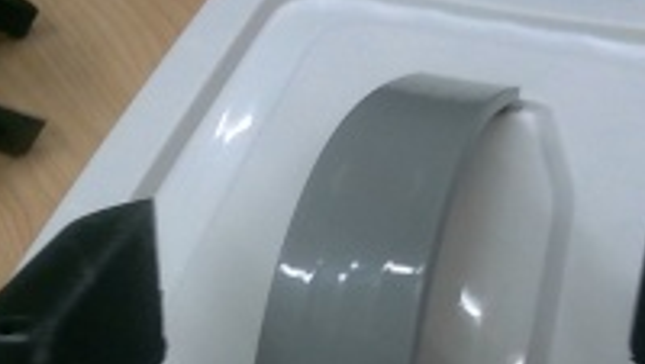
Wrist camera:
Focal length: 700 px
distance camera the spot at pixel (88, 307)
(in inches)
2.9 inches
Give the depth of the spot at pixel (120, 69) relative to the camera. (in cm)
39.0 centimetres
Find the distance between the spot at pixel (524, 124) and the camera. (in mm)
174 millimetres
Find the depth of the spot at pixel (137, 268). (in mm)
88 millimetres
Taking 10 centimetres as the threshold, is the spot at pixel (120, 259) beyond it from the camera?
No
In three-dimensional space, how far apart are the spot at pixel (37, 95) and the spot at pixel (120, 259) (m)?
0.333 metres
